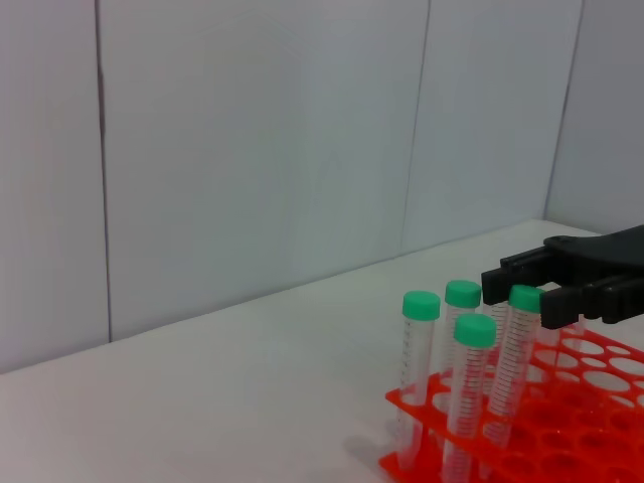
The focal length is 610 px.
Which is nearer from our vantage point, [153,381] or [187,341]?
[153,381]

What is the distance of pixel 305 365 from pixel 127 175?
0.679 feet

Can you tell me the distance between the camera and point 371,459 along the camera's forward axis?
38.7cm

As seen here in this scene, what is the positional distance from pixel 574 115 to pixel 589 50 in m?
0.098

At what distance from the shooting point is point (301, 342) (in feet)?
1.742

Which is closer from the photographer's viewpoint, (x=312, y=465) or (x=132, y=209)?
(x=312, y=465)

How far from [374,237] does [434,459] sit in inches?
15.53

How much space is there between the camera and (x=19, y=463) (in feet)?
1.177

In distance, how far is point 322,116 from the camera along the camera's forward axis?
0.617 meters

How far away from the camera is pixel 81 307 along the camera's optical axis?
1.602 feet

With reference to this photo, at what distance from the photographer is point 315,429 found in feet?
1.353

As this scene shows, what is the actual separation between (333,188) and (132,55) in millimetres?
263

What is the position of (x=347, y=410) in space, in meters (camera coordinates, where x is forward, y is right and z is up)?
(0.437, 0.023, -0.118)

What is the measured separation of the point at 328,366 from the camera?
494 millimetres

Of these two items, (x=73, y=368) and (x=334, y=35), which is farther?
(x=334, y=35)

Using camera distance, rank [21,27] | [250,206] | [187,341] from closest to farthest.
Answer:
[21,27] < [187,341] < [250,206]

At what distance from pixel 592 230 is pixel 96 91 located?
81.2cm

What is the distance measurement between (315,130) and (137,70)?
7.90 inches

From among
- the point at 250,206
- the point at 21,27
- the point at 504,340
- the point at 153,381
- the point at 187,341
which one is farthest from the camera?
the point at 250,206

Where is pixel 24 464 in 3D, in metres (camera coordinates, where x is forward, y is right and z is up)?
(0.358, -0.168, -0.128)

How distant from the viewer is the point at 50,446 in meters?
0.375

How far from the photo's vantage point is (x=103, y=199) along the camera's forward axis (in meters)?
0.477

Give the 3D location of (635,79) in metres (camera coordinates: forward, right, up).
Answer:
(0.911, 0.471, 0.242)
